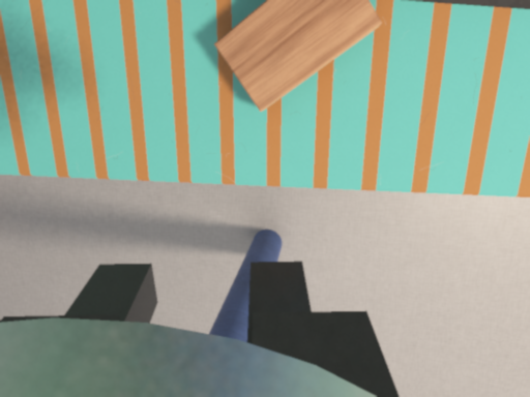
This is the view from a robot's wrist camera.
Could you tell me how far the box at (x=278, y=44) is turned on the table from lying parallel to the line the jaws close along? 35 degrees
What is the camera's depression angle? 71 degrees
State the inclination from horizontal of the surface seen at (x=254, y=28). 0 degrees
